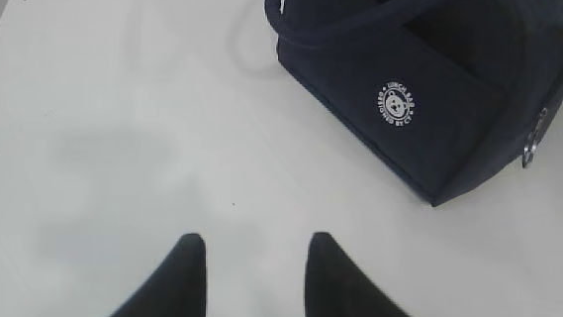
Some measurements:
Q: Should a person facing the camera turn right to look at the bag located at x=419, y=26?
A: No
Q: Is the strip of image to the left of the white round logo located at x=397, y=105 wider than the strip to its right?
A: Yes
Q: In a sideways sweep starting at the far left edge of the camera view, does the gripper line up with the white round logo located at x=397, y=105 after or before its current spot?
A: After
